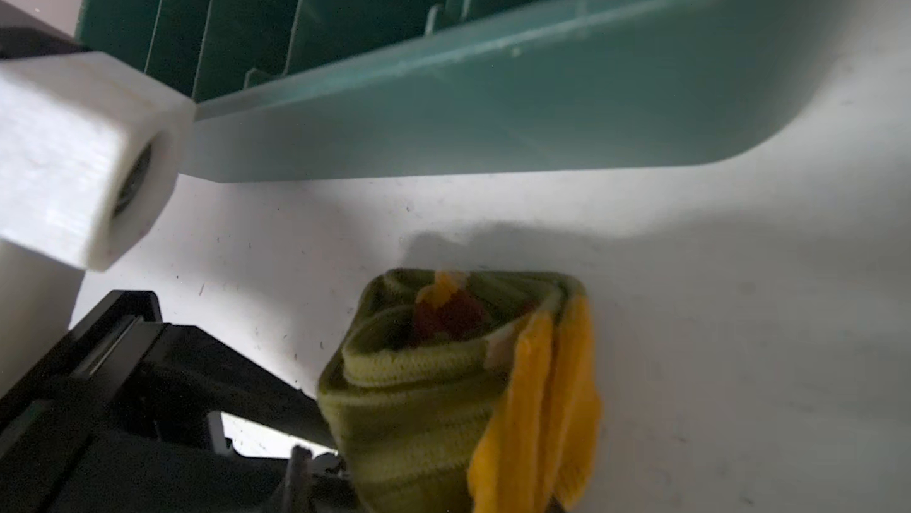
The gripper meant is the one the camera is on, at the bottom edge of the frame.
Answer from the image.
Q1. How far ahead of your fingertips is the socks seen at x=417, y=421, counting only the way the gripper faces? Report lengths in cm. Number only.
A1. 0.8

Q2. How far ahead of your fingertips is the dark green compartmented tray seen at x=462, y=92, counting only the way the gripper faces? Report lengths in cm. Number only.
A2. 1.6

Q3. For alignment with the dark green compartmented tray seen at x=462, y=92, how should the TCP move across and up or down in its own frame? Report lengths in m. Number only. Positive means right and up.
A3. (0.010, 0.077)

